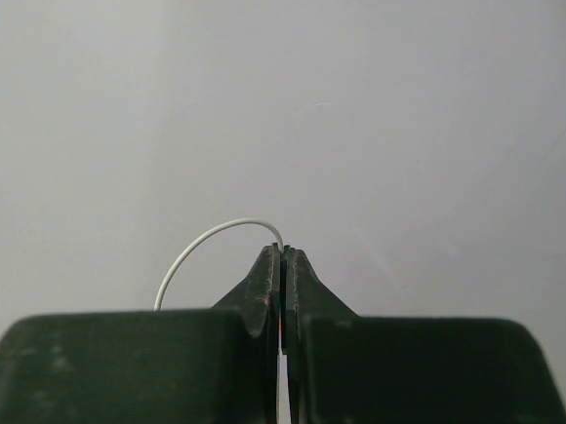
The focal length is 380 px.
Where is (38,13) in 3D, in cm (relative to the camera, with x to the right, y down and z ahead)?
(-15.6, -12.7, 24.7)

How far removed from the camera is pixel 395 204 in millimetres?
282

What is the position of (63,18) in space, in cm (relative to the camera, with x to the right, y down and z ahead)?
(-14.1, -12.5, 24.8)

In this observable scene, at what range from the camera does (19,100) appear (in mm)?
258

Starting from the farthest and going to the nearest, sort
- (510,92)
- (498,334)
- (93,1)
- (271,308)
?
(510,92) → (93,1) → (271,308) → (498,334)

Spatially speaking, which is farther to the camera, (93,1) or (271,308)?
(93,1)

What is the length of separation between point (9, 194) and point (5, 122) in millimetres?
50

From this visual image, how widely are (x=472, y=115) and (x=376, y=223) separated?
104 millimetres

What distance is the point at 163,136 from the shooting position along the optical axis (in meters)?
0.266

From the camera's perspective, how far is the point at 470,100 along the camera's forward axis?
0.879 ft

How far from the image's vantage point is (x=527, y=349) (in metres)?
0.032

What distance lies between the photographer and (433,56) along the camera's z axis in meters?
0.260

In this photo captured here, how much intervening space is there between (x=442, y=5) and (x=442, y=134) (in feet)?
0.281

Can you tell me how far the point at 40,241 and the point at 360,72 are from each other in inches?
10.14

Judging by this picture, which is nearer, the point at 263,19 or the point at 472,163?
the point at 263,19

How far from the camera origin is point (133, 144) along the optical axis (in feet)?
0.874

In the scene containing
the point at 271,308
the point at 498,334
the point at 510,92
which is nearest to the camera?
the point at 498,334

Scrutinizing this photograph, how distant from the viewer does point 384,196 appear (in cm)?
28.1

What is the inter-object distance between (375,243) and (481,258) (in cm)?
8.7

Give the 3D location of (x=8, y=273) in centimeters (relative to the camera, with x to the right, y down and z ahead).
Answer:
(-20.2, 4.5, 28.3)

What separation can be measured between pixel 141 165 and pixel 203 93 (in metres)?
0.067

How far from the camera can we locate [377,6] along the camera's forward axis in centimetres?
25.2
